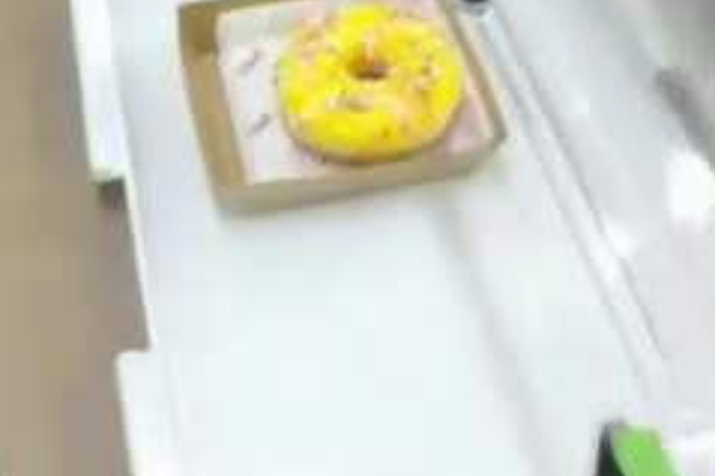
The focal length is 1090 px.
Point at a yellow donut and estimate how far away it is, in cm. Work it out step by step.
Location: (366, 76)
Opposite edges: (276, 85), (462, 85)
Span in the image = 462 - 276 = 186 px
Physical span ≈ 9.1 cm
Distance = focal length × physical span / span in the image = 1090 × 9.1 / 186 = 53.3 cm
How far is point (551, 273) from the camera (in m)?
0.479
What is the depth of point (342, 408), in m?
0.444
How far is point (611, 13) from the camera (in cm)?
33.9
